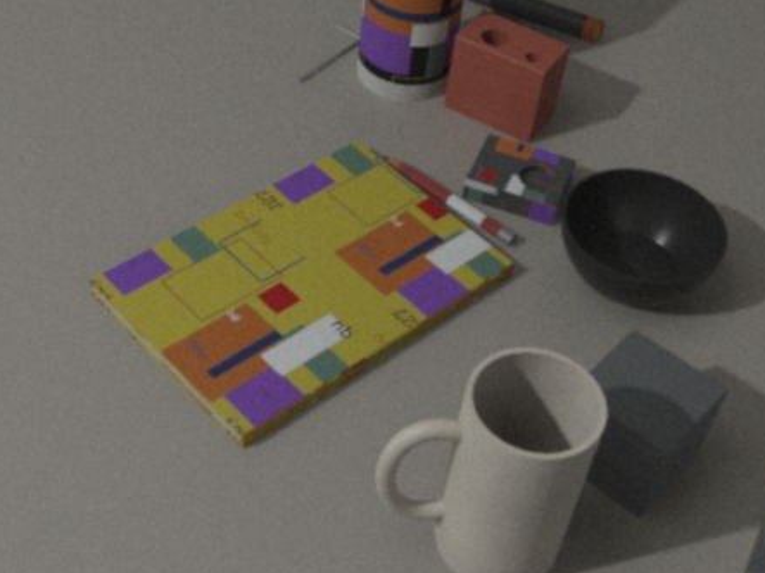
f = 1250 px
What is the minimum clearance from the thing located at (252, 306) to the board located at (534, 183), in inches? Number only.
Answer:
1
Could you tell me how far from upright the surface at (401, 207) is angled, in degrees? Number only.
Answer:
90
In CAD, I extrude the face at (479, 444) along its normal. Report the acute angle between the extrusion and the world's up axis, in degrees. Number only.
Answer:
89
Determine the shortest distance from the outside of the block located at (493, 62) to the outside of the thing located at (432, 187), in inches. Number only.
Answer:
3
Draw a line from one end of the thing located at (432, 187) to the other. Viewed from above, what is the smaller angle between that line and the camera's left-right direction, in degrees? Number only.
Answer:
42
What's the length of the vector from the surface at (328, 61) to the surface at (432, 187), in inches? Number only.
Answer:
6
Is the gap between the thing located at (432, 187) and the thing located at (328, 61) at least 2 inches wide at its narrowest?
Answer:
Yes.
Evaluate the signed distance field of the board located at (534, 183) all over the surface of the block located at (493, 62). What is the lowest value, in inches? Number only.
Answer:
1
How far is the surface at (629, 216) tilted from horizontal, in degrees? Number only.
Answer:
56
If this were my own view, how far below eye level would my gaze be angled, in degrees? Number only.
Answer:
46
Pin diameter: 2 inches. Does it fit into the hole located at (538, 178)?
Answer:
No.
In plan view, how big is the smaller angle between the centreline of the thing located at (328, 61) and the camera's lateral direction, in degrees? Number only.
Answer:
52
